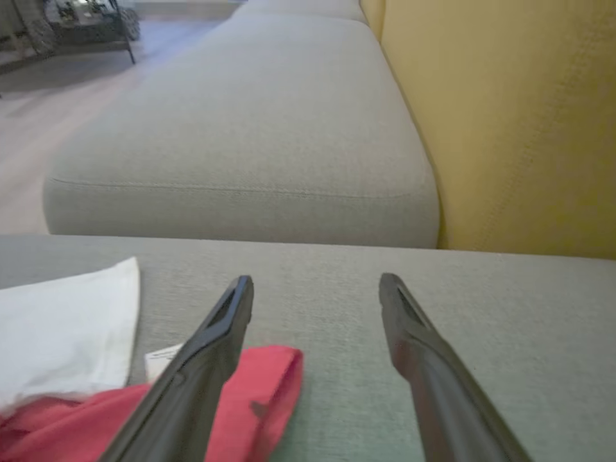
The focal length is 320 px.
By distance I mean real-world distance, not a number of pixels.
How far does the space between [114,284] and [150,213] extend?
0.207 meters

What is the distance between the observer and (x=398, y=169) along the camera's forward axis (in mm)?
424

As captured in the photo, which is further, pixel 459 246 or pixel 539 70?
pixel 459 246

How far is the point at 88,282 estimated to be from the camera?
238mm

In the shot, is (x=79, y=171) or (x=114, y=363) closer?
(x=114, y=363)

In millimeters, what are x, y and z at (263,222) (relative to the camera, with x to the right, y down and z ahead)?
(-57, -11, 418)

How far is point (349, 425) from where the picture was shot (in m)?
0.167

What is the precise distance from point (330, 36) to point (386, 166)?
64.0 centimetres

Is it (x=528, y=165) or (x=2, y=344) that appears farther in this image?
(x=528, y=165)

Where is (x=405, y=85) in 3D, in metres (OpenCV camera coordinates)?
(0.193, -0.286, 0.621)

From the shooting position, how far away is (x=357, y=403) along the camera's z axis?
0.175m

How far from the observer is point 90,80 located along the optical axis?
156.6 centimetres

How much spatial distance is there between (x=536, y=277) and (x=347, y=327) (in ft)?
0.544

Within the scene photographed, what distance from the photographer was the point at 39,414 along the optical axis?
0.168m

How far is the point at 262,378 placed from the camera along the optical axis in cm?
17.9

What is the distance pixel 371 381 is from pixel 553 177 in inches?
9.63

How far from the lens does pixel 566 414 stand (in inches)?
6.78

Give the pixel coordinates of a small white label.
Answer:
(162, 359)

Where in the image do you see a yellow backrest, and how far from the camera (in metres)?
(540, 115), 0.260 metres

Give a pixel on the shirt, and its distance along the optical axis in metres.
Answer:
[265, 385], 0.176 metres
